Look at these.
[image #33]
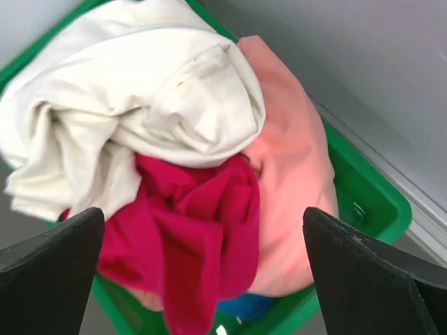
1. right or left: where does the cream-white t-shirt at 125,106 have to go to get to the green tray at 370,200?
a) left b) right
b
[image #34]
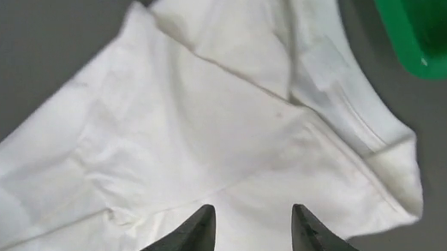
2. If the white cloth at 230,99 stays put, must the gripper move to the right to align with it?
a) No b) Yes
a
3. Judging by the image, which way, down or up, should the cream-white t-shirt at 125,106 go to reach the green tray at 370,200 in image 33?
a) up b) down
b
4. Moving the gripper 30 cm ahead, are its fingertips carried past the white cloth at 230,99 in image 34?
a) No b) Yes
b
